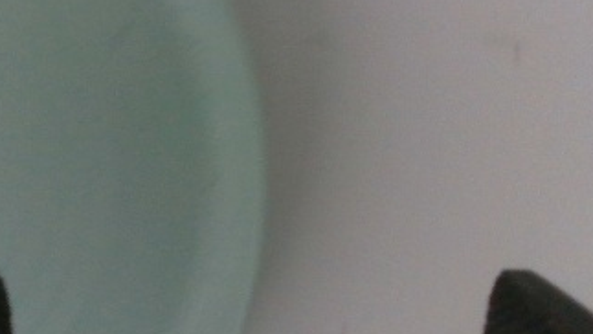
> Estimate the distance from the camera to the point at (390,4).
19.3 centimetres
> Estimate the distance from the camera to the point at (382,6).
19.3 centimetres
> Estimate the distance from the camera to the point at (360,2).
19.2 centimetres
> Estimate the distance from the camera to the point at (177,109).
19.1 centimetres
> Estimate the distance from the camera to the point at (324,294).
19.8 centimetres
